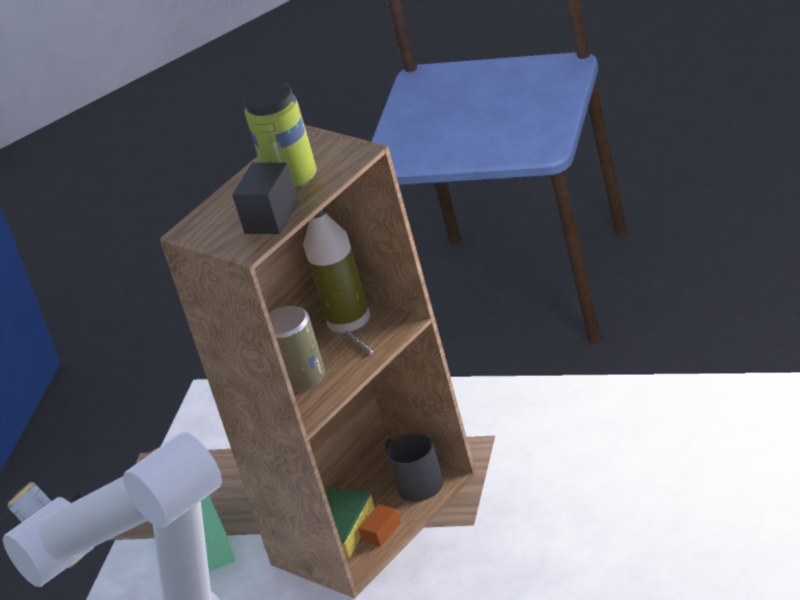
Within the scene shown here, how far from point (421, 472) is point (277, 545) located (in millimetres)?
251

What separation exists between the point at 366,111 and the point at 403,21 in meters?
0.887

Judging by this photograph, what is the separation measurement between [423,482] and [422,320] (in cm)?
28.5

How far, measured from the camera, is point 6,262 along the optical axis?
18.173 feet

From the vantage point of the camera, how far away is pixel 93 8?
6576mm

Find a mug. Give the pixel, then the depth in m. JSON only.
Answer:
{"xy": [414, 467], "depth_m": 4.007}

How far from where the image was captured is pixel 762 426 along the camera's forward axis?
4020 mm

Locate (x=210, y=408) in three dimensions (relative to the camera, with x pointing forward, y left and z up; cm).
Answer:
(437.6, 32.0, -18.3)

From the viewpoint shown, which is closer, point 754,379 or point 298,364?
point 298,364

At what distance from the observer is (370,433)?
13.560 feet

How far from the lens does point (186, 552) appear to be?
3.461 m

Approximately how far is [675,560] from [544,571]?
0.646ft

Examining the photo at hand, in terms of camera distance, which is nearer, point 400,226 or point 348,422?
point 400,226

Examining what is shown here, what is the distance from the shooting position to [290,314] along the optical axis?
3792 mm

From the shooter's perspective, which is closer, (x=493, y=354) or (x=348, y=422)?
(x=348, y=422)

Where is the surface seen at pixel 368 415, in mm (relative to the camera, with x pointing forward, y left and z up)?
(4118, 50, -184)

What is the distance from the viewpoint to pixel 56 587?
16.913 feet

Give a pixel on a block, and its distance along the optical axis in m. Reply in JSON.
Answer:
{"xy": [265, 198], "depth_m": 3.567}

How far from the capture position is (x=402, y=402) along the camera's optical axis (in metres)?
4.081
